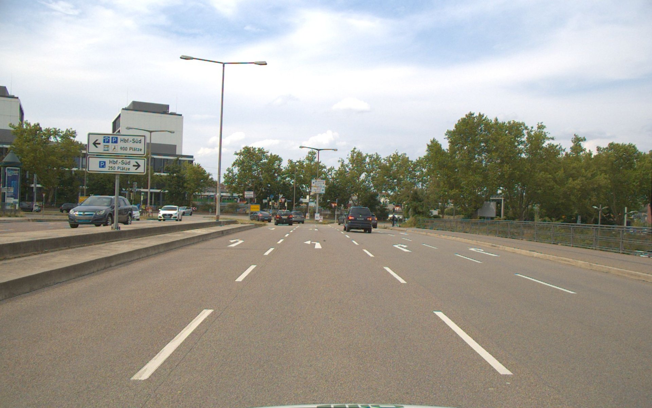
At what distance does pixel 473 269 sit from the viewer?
14373 millimetres

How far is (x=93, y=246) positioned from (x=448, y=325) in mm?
10352

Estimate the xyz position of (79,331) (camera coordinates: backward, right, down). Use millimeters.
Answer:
(-6483, -2980, 1476)

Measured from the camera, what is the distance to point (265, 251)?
17.7 meters

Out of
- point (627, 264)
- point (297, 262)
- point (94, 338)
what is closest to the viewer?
point (94, 338)

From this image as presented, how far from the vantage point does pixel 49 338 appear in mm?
6096

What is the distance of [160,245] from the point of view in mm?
16945

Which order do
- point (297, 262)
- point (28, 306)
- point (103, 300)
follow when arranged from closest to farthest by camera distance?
point (28, 306)
point (103, 300)
point (297, 262)

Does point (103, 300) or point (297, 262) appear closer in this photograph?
point (103, 300)

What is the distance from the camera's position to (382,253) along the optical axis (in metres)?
18.1

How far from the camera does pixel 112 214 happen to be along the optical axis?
2523 centimetres

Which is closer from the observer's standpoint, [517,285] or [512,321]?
[512,321]

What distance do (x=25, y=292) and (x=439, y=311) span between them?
655 centimetres

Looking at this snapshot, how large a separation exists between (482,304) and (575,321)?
1523mm

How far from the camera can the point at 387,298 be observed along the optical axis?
9.17 m

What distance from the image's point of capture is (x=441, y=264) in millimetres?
15307

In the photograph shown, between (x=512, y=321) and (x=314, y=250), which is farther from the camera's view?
(x=314, y=250)

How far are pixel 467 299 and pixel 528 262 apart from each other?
893cm

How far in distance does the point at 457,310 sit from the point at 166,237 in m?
13.4

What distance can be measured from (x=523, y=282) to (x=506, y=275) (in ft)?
3.96

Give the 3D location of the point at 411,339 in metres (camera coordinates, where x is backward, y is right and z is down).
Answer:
(-6.42, 0.94, 1.54)

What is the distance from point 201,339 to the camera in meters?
6.14

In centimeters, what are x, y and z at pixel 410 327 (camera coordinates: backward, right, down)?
(-693, 100, 152)
